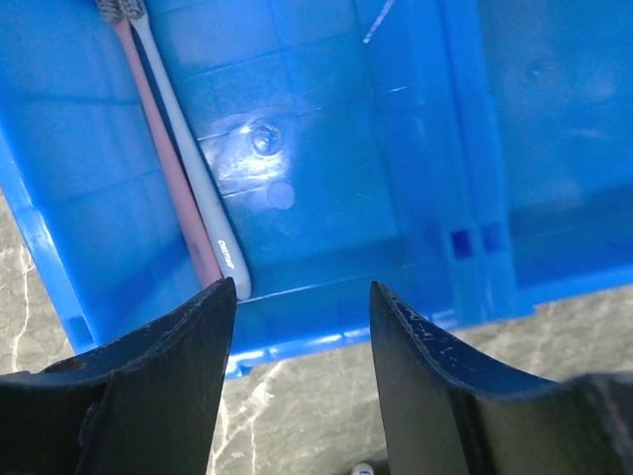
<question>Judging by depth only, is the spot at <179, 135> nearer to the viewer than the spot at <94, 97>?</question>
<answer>no</answer>
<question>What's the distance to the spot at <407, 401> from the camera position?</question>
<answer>Approximately 8.6 cm.</answer>
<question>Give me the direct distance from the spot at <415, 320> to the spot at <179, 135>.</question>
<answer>I'd say 18.4 cm.</answer>
